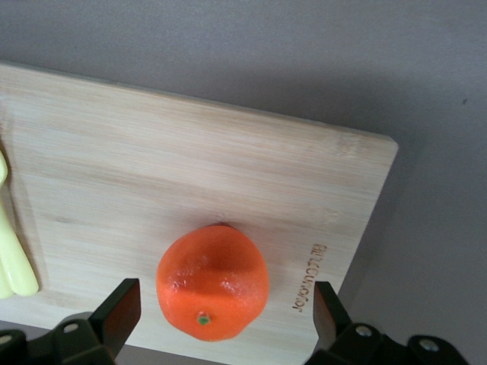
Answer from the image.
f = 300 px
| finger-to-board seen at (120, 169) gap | 11 centimeters. |
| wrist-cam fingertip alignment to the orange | Left by 1 centimeter, up by 1 centimeter. |
